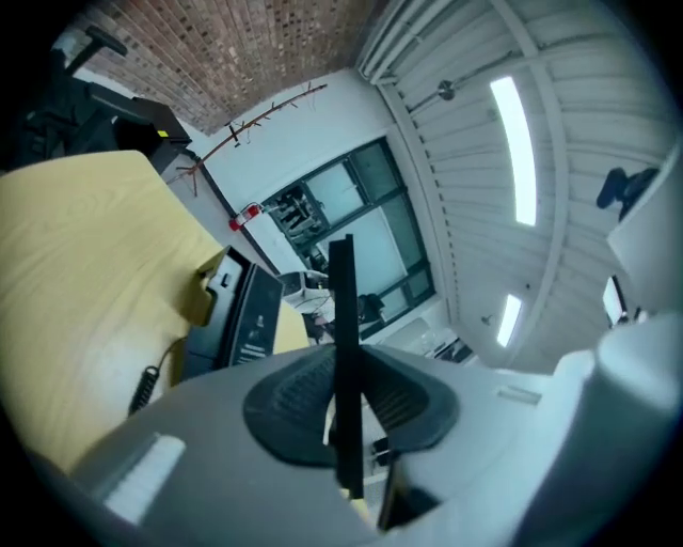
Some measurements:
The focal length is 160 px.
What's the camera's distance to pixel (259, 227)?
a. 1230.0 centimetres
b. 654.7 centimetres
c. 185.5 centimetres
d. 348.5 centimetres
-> c.
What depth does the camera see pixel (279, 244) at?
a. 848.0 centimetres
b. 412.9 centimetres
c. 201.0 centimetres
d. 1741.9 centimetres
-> c.
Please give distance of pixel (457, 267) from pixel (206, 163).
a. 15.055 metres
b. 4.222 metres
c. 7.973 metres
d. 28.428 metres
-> b.
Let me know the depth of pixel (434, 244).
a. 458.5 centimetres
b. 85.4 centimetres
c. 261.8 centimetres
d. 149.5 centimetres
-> c.
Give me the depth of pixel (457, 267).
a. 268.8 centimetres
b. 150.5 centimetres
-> a.
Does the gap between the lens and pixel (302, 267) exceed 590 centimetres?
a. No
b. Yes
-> a.
